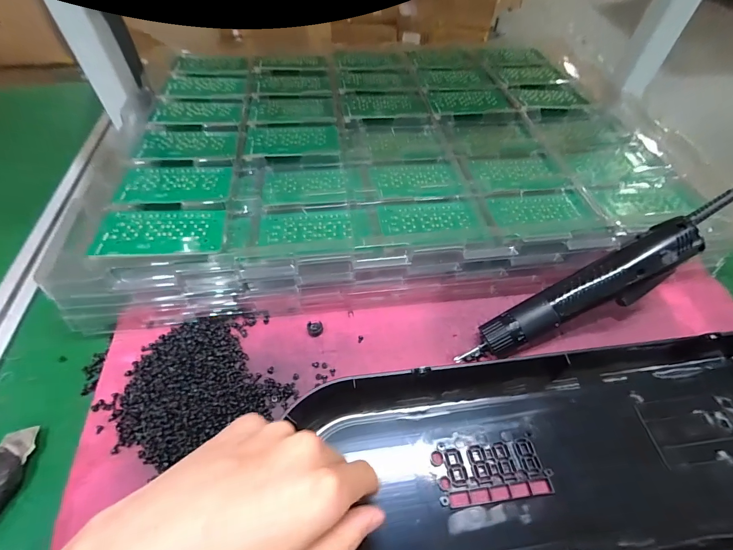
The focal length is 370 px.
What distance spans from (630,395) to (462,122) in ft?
1.169

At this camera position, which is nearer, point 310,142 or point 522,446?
point 522,446

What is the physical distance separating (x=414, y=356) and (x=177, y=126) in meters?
0.377

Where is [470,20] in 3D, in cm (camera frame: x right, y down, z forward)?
(53.9, -132.4, 192.2)

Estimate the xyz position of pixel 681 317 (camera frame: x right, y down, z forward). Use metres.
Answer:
(0.316, 0.043, 0.370)

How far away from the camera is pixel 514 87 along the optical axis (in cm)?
52.0

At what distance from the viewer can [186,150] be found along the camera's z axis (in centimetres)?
40.7

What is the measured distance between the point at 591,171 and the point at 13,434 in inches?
23.74

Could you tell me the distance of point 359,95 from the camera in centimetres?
50.0

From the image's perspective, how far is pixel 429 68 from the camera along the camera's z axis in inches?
21.82

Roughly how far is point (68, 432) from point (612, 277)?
46.4 centimetres

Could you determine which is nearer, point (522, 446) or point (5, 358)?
point (522, 446)

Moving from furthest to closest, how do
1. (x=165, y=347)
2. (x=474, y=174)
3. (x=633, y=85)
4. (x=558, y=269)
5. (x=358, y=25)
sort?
(x=358, y=25)
(x=633, y=85)
(x=474, y=174)
(x=558, y=269)
(x=165, y=347)

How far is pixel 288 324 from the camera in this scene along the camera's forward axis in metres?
0.359

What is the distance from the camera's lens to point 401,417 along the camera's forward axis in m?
0.301

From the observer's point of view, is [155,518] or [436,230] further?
[436,230]

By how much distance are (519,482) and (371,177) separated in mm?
315

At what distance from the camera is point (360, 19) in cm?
192.5

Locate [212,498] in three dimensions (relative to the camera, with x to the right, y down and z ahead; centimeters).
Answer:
(-6.9, 10.0, 16.6)

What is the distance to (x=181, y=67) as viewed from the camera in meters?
0.523

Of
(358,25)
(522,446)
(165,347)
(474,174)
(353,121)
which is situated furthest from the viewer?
(358,25)

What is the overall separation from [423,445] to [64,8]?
23.22 inches

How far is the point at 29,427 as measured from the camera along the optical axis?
29.5 centimetres
